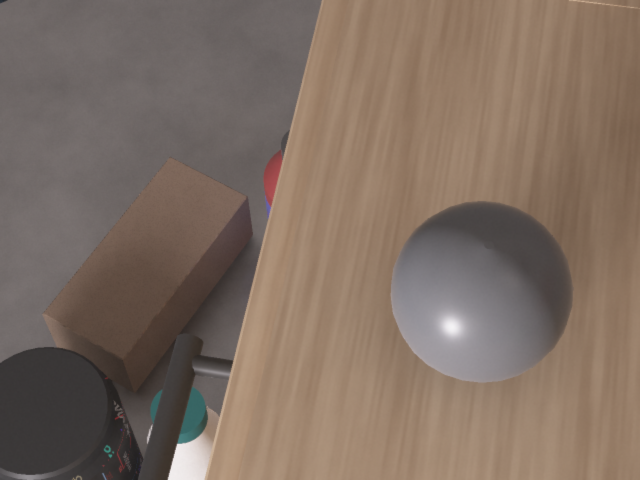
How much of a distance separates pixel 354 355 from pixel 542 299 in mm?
74

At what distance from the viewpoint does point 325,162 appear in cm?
46.5

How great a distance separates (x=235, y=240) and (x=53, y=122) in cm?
18.8

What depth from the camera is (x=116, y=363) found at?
822mm

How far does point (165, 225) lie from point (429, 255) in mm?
494

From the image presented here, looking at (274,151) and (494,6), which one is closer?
(494,6)

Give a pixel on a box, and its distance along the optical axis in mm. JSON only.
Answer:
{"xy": [151, 273], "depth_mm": 841}

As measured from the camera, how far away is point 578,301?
433 mm

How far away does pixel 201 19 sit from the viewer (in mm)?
1020

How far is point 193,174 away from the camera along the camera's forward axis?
88.1 cm

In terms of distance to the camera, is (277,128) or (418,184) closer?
(418,184)

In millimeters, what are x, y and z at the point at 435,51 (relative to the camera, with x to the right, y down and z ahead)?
(44, -72, 490)

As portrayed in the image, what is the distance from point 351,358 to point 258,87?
0.58 metres

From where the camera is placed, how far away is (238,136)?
3.148 ft

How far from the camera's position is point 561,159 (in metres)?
0.46

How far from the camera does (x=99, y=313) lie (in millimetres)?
826

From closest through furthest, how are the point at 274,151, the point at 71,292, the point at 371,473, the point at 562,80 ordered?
1. the point at 371,473
2. the point at 562,80
3. the point at 71,292
4. the point at 274,151

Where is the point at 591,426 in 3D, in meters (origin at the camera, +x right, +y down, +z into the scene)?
(0.087, 0.059, 0.409)
